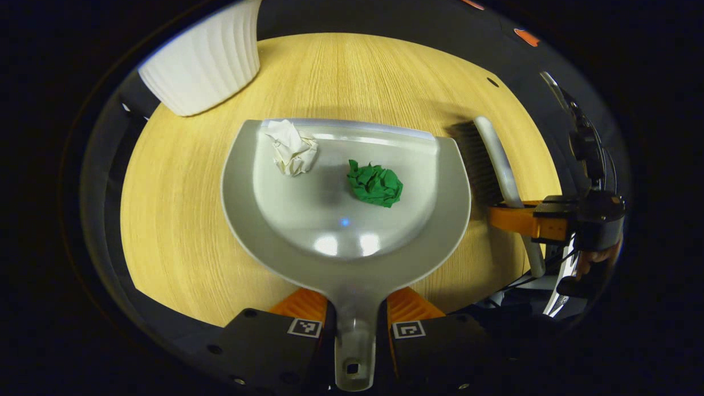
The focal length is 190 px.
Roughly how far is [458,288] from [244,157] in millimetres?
285

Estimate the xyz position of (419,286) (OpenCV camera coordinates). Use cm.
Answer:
(7.4, 11.1, 17.1)

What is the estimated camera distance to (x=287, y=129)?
5.52 inches

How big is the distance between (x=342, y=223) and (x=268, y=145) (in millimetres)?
105

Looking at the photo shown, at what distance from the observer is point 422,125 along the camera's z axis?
220 millimetres

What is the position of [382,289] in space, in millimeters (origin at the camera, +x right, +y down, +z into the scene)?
(19, 67, 104)

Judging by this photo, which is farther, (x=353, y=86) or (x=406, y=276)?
(x=353, y=86)

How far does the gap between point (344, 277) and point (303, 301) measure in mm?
36

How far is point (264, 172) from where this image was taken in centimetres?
14.7

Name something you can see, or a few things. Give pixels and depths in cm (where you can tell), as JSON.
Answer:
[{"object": "ribbed white garbage bin", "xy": [204, 62]}, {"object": "crumpled white paper ball", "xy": [291, 152], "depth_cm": 14.4}, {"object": "pale wood-grain worktop", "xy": [173, 220]}, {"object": "dustpan", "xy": [344, 220], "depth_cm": 15.1}, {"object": "green paper ball", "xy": [375, 184], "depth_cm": 14.8}]

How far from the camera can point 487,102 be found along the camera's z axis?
0.279 metres

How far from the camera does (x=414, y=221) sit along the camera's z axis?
0.508ft

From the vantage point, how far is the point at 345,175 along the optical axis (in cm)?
15.8

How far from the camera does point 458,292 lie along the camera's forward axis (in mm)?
173

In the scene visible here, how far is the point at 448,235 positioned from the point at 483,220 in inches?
4.96

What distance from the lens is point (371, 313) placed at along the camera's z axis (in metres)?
0.086

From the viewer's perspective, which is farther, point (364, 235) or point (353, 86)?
point (353, 86)

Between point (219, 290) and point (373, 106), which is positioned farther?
point (373, 106)
